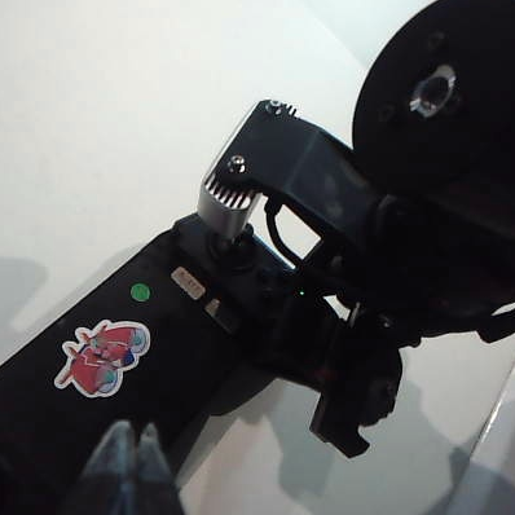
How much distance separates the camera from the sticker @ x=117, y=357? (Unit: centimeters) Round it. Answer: 28
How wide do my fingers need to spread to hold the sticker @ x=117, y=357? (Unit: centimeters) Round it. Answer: 4
